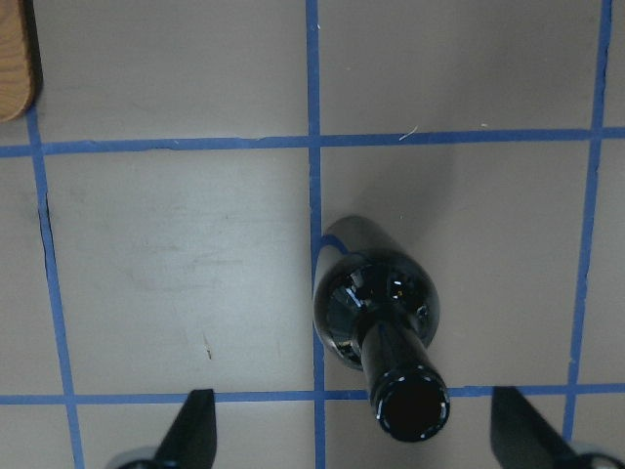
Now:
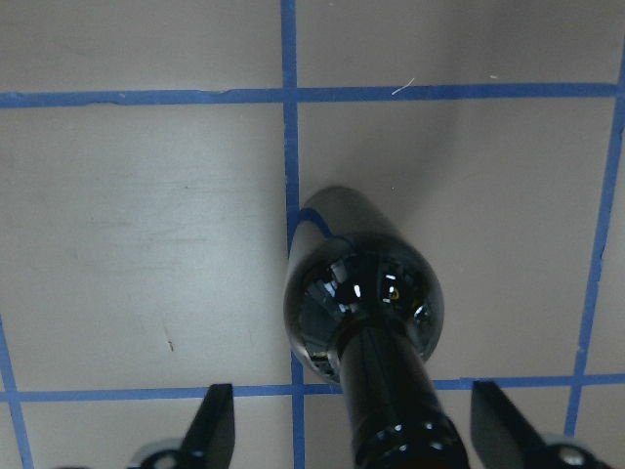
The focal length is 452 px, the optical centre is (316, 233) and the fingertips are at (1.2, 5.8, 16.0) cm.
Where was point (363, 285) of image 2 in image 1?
[376, 289]
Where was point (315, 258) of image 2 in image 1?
[338, 269]
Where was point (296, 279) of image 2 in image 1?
[323, 287]
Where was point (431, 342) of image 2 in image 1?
[429, 334]
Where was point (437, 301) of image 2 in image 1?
[434, 304]
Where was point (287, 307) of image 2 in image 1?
[317, 308]
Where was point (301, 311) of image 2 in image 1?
[328, 310]
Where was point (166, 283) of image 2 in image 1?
[207, 299]
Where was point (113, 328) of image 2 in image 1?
[160, 339]
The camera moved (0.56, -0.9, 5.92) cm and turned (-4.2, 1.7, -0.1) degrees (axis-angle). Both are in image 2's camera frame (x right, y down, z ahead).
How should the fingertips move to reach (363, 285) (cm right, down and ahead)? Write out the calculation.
In image 1: (376, 289)
Lens distortion: small
Corrected for the turn = (376, 289) rotated by (4.2, -1.7, 0.1) degrees = (362, 256)
Parallax in y = 256 - 285 = -29 px
Pixels from centre = 256 - 233 = 23 px
Depth = (focal length · move down - pixels from centre · move ahead) / parallax = (452 · (-0.9) - 23 · 5.92) / (-29) = (-406.8 - 136.16) / (-29) = -542.96 / (-29) = 18.7 cm
Right of the camera = (x - centre x) · depth / focal length = (363 - 316) · 18.7 / 452 = 1.9 cm
Down from the camera = (y - centre y) · depth / focal length = (285 - 233) · 18.7 / 452 = 2.2 cm
From the fingertips = (right, down, depth) - fingertips = (1.9, 2.2, 18.7) - (1.2, 5.8, 16.0) = (0.7, -3.6, 2.7) cm
Between the fingers? no
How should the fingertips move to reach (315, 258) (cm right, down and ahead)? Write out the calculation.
In image 1: (338, 269)
Lens distortion: small
Corrected for the turn = (338, 269) rotated by (4.2, -1.7, 0.1) degrees = (324, 236)
Parallax in y = 236 - 258 = -22 px
Pixels from centre = 236 - 233 = 3 px
Depth = (focal length · move down - pixels from centre · move ahead) / parallax = (452 · (-0.9) - 3 · 5.92) / (-22) = (-406.8 - 17.76) / (-22) = -424.56 / (-22) = 19.3 cm
Right of the camera = (x - centre x) · depth / focal length = (315 - 316) · 19.3 / 452 = 0.0 cm
Down from the camera = (y - centre y) · depth / focal length = (258 - 233) · 19.3 / 452 = 1.1 cm
From the fingertips = (right, down, depth) - fingertips = (0.0, 1.1, 19.3) - (1.2, 5.8, 16.0) = (-1.2, -4.7, 3.3) cm
Between the fingers? no
